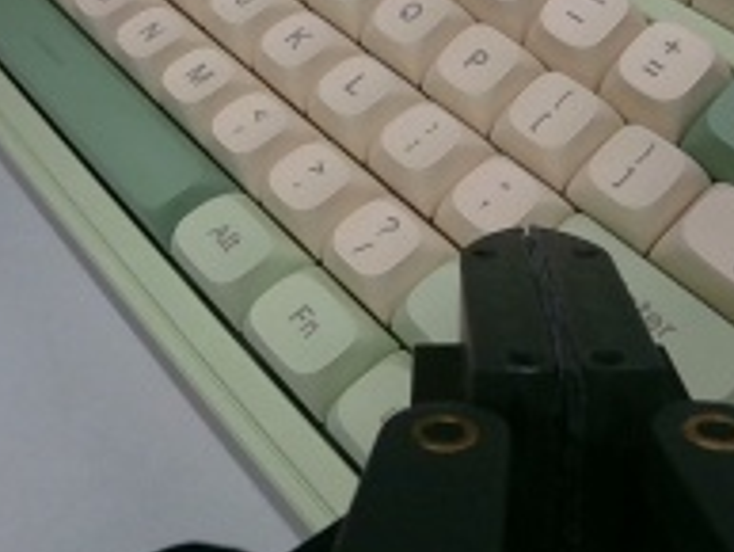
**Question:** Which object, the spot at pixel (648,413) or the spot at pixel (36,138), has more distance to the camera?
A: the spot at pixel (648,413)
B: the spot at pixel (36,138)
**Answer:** B

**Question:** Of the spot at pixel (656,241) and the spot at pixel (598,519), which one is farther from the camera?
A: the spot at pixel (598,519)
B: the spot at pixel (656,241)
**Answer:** B

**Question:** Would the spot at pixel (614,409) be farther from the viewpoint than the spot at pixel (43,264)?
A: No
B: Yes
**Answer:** A

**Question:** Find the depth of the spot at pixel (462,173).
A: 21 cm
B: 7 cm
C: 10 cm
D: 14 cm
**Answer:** D

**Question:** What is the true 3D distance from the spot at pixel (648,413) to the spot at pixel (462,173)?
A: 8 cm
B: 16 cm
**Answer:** A

